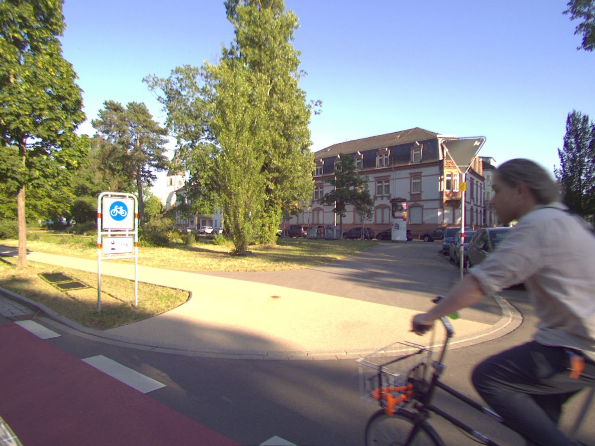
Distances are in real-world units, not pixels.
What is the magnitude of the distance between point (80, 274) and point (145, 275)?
93.5 inches

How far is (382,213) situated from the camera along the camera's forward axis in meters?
51.3

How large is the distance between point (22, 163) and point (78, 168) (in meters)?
2.24

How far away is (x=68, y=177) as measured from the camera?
11878mm

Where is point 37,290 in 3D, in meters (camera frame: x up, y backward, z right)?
(-1.54, -8.32, -6.09)

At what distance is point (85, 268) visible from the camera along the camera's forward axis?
1227 cm

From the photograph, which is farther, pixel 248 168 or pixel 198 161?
pixel 198 161

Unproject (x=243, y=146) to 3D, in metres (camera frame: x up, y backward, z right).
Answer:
(3.10, -15.26, -2.26)

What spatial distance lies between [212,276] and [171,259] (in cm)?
527

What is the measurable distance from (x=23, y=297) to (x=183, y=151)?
115 feet

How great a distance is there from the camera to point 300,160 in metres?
21.5

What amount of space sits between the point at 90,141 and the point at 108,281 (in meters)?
5.65

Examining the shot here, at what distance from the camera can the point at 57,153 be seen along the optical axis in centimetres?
1185

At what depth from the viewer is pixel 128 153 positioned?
203 ft

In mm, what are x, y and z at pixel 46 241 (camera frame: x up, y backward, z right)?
(-1385, -27435, -19353)

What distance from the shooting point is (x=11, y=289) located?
8.46 metres

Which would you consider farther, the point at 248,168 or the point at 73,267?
the point at 248,168

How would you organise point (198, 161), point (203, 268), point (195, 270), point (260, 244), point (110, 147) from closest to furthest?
point (195, 270) → point (203, 268) → point (260, 244) → point (198, 161) → point (110, 147)

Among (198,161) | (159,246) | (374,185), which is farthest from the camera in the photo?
(374,185)

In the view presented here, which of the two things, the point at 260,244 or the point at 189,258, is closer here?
the point at 189,258

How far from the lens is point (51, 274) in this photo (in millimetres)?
11056

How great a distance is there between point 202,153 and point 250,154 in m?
24.3

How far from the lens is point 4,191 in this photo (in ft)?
130
